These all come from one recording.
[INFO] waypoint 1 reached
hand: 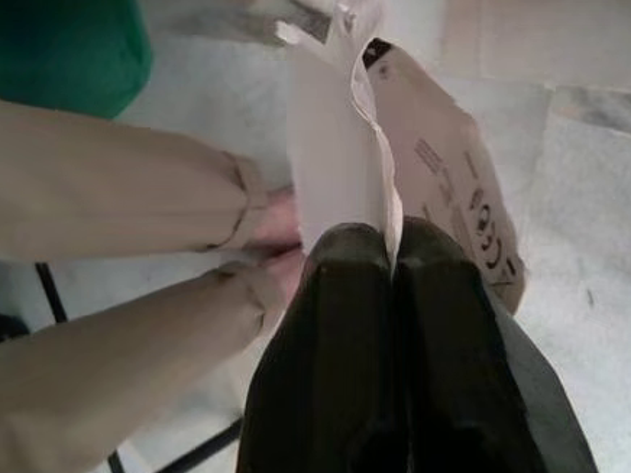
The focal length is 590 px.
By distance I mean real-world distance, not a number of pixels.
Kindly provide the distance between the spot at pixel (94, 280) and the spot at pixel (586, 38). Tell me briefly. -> It comes to 74.7 centimetres.
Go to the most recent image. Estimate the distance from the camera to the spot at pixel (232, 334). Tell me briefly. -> It's 58.6 centimetres away.
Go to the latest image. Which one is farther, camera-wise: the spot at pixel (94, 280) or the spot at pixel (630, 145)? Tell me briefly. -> The spot at pixel (94, 280) is further away.
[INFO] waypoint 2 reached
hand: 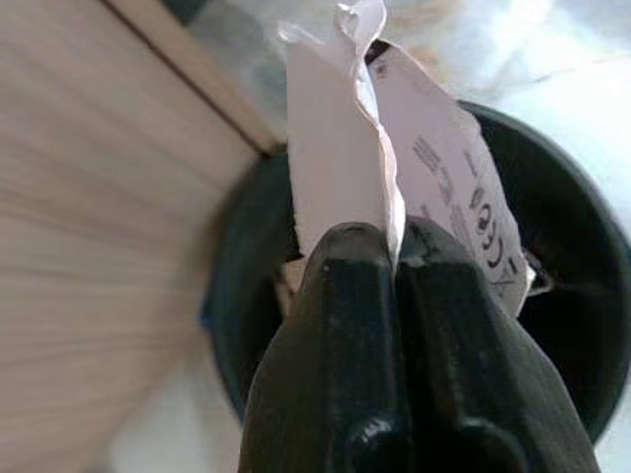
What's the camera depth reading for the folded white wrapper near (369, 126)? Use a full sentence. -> The camera is 9.6 centimetres from the folded white wrapper near (369, 126).
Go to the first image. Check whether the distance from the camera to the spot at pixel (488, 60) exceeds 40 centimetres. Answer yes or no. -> yes
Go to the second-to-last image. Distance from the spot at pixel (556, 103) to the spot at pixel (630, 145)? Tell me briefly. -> I get 8.4 centimetres.
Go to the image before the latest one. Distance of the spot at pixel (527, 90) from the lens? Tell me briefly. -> The camera is 60.7 centimetres from the spot at pixel (527, 90).
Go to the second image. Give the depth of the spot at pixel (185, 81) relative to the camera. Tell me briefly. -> Roughly 33.9 centimetres.
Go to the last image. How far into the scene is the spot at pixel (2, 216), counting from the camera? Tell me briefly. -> Maybe 29.4 centimetres.
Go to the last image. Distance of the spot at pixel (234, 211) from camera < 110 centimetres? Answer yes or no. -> yes
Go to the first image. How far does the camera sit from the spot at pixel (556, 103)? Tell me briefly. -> It's 59.5 centimetres away.
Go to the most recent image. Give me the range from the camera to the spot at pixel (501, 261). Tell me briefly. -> Approximately 14.2 centimetres.
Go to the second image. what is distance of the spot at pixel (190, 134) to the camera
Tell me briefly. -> The spot at pixel (190, 134) sits about 37.3 centimetres away.
